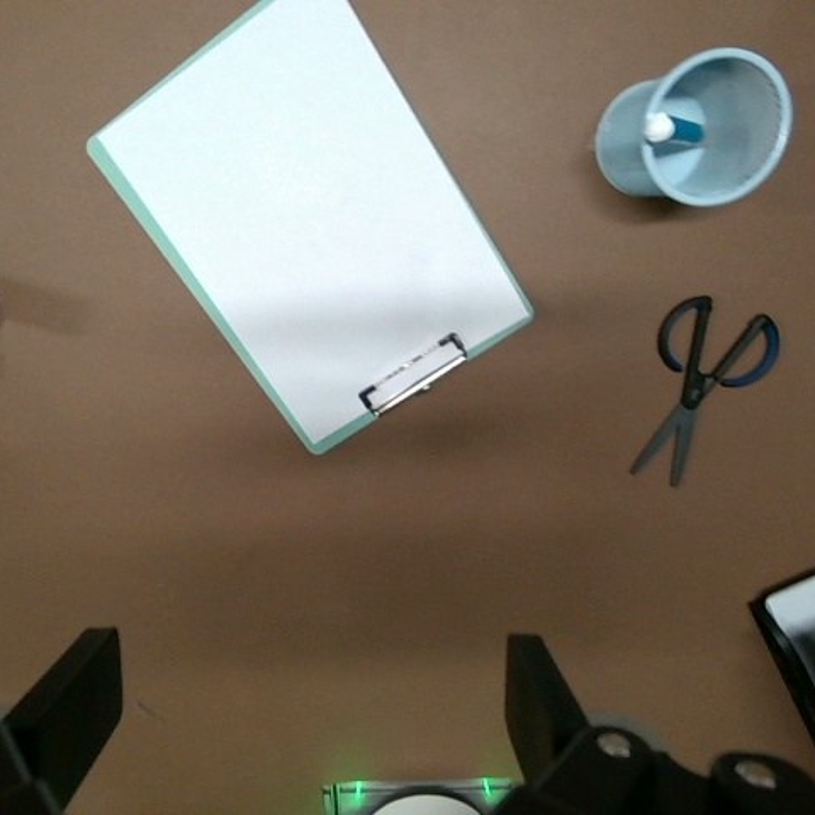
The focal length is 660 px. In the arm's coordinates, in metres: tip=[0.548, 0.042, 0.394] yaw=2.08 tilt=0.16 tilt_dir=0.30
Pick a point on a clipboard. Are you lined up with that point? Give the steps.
Clipboard: at (277, 165)
Going straight down, the gripper lands at: (359, 355)
Error right in the image ≈ -0.061 m
Error up in the image ≈ 0.149 m
Image right, in the arm's axes = (cos(yaw), sin(yaw)) = (cos(2.08), sin(2.08)) = (-0.487, 0.873)
Image up, in the arm's axes = (-sin(yaw), cos(yaw)) = (-0.873, -0.487)
Move = error right * image right + error up * image up = -0.061 * (-0.487, 0.873) + 0.149 * (-0.873, -0.487) = (-0.100, -0.126) m
New position = tip + move = (0.548, 0.042) + (-0.100, -0.126) = (0.448, -0.084) m
Length of the move = sqrt((-0.100)^2 + (-0.126)^2) = 0.161 m
Lined up (within 0.02 m)? 0.161 >= 0.02, so no
